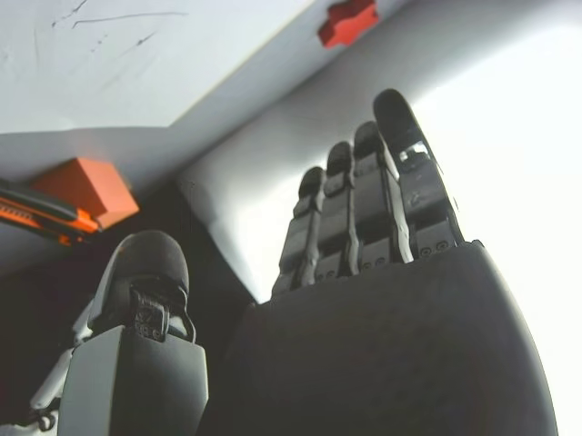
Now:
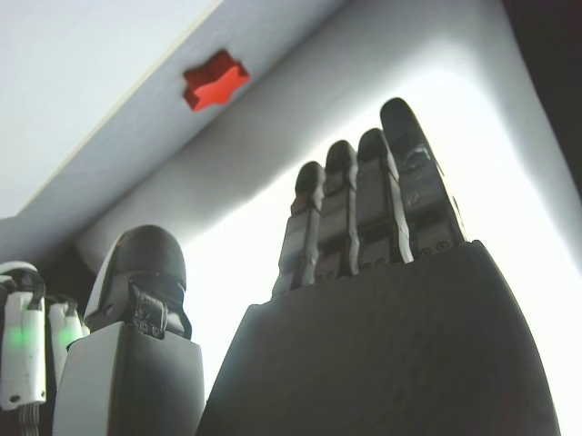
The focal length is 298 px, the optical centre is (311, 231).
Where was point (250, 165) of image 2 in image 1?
[352, 112]
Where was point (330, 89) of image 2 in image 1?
[447, 38]
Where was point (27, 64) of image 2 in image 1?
out of view
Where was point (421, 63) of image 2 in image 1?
[547, 16]
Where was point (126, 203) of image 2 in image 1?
[232, 141]
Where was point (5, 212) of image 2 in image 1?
[162, 123]
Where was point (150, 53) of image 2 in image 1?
out of view
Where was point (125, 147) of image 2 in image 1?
[258, 79]
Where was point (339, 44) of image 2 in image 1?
out of view
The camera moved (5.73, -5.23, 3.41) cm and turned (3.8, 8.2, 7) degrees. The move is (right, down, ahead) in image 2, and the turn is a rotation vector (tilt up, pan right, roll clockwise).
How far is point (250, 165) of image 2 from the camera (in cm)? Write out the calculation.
Match in image 1: (352, 112)
Lens distortion: small
With the camera's turn undone = (352, 112) rotated by (-3.8, -8.2, -7) degrees = (296, 134)
Shift in x = 296 - 250 = 46 px
Pixels from centre = 296 - 311 = -15 px
Depth = (focal length × move right - pixels from centre × move ahead) / shift = (298 × 5.73 - (-15) × 3.41) / 46 = (1707.54 - (-51.15)) / 46 = 1758.69 / 46 = 38.2 cm
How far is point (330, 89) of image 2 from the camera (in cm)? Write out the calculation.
Match in image 1: (447, 38)
Lens distortion: small
With the camera's turn undone = (447, 38) rotated by (-3.8, -8.2, -7) degrees = (373, 62)
Shift in x = 373 - 330 = 43 px
Pixels from centre = 373 - 311 = 62 px
Depth = (focal length × move right - pixels from centre × move ahead) / shift = (298 × 5.73 - 62 × 3.41) / 43 = (1707.54 - 211.42) / 43 = 1496.12 / 43 = 34.8 cm
